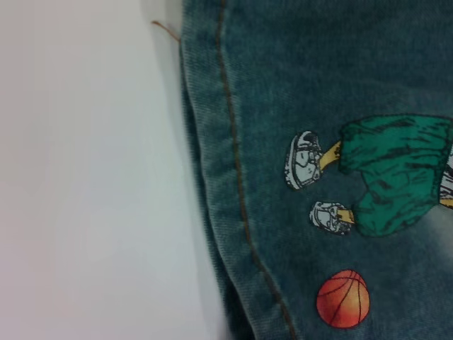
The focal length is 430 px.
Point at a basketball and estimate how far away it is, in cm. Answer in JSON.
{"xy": [343, 297], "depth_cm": 19.6}
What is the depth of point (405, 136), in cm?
20.2
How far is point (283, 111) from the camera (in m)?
0.181
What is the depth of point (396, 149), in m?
0.203
